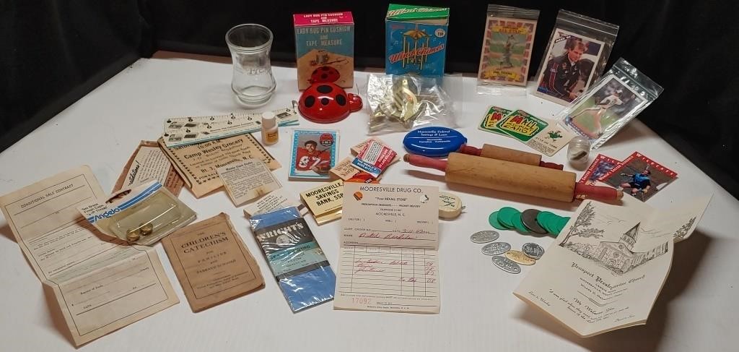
**Estimate the camera's range to the sealed card pack in plastic at x=610, y=103. Use inches.**
47

**Compare the depth of the point at x=187, y=23 and the point at x=387, y=202. Which is farther?**
point at x=187, y=23

**So how far away from us is the wooden rolling pin at x=514, y=178 in this picture? Use inches.**
42

**Where along the depth axis is the point at x=361, y=232, counting from the camera? Use inches.**
40

